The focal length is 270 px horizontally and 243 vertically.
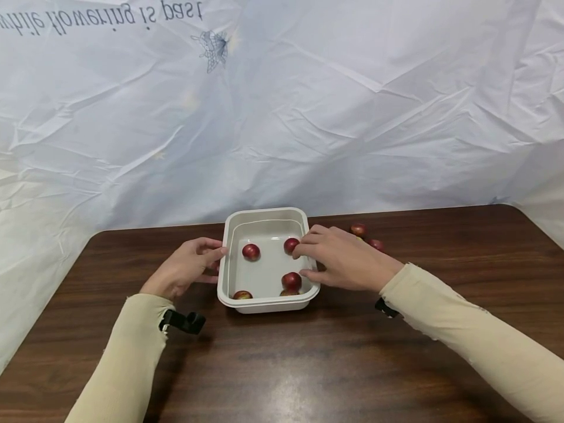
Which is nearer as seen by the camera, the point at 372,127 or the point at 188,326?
the point at 188,326

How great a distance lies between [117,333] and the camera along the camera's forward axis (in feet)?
1.102

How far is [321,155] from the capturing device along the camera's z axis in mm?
483

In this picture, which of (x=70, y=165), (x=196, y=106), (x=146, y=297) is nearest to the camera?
(x=146, y=297)

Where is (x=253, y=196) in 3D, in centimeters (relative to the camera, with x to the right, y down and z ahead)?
(-6.0, -3.5, 58.2)

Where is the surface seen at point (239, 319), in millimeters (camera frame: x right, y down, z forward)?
(-73, 205, 467)

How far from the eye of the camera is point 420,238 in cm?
56.4

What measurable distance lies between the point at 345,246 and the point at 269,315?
210 mm

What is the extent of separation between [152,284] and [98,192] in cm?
29.8

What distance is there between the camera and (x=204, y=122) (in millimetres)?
450

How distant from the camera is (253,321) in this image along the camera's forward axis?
461mm

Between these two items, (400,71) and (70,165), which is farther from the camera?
(70,165)

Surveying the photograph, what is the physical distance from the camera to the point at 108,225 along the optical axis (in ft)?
2.061

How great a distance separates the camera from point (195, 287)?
508 millimetres

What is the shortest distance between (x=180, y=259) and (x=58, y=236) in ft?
1.134

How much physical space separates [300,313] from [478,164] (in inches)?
17.07

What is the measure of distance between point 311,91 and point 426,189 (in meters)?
0.336

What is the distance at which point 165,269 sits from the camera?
0.384 m

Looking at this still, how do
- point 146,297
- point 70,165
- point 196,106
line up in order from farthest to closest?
point 70,165 > point 196,106 > point 146,297

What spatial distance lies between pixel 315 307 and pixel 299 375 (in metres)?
0.120

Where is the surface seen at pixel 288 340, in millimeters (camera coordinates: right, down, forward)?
(11, 228, 436)

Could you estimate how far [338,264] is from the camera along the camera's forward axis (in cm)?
36.1

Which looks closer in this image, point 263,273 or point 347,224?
point 263,273
